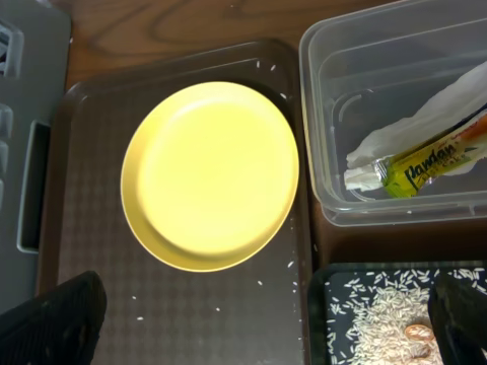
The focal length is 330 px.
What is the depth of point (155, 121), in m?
0.347
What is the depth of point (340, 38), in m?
0.224
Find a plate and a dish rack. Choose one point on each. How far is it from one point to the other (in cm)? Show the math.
Plate: pixel (210, 168), depth ≈ 33.4 cm
Dish rack: pixel (5, 44), depth ≈ 36.4 cm
Gap across the image ≈ 27.3 cm
Depth gap = 36.4 - 33.4 = 3.0 cm
Straight-line distance = sqrt(gap across the image^2 + depth gap^2) = sqrt(27.3^2 + 3.0^2) = 27.5 cm
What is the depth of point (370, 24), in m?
0.218
